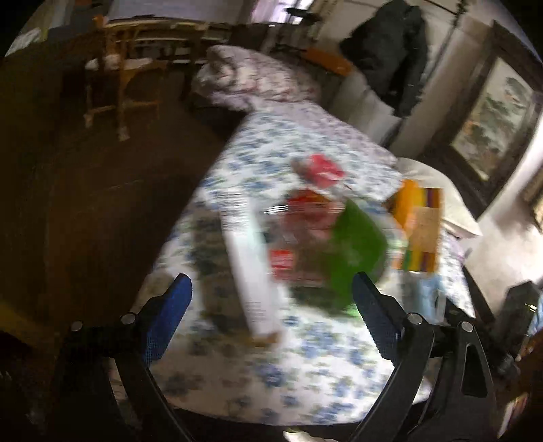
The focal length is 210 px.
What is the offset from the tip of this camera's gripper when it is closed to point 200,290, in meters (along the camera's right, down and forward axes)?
(-0.052, 0.018, 0.008)

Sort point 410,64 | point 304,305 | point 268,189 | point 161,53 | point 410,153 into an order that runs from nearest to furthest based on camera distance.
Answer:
point 304,305 → point 268,189 → point 410,64 → point 410,153 → point 161,53

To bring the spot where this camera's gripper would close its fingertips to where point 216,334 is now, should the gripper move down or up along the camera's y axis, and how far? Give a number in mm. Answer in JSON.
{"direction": "down", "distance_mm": 44}

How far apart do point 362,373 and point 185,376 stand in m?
0.137

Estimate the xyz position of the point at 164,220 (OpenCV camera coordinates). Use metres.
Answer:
(-0.426, 0.013, 0.748)

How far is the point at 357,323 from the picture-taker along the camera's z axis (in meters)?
0.159

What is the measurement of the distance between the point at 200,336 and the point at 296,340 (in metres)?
0.070

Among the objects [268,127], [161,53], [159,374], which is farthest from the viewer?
[161,53]

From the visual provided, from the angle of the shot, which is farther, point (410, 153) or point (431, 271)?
point (410, 153)

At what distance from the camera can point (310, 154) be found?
1.109ft

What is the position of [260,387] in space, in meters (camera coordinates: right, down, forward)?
(-0.008, 0.112, 0.105)

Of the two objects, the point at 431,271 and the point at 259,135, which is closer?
the point at 431,271

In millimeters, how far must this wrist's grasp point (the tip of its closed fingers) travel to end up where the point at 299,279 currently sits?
43

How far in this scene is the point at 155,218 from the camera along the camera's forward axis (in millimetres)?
738

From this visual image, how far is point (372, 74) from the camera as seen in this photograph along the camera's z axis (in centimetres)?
81.5

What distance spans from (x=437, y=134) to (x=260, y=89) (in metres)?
1.136

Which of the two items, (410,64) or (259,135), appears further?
(410,64)

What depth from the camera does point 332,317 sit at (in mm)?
157

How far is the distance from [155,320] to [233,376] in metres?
0.077

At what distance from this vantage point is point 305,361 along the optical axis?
126mm

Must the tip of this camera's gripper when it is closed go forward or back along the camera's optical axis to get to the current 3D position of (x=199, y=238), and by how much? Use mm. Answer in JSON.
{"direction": "forward", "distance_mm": 36}

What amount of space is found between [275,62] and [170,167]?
3.379 ft

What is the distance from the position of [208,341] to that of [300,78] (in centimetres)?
157.3

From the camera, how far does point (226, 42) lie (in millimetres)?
2382

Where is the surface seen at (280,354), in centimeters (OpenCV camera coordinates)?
(0.6, 9.6, 12.6)

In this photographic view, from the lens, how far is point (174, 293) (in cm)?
8.7

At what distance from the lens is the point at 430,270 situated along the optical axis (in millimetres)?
177
